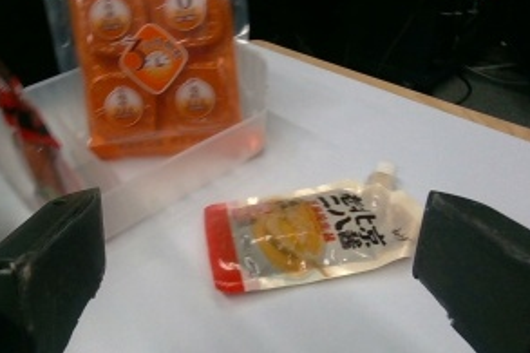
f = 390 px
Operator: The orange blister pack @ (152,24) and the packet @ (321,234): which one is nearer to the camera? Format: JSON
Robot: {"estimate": "packet"}
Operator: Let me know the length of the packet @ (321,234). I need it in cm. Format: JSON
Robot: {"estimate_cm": 16}
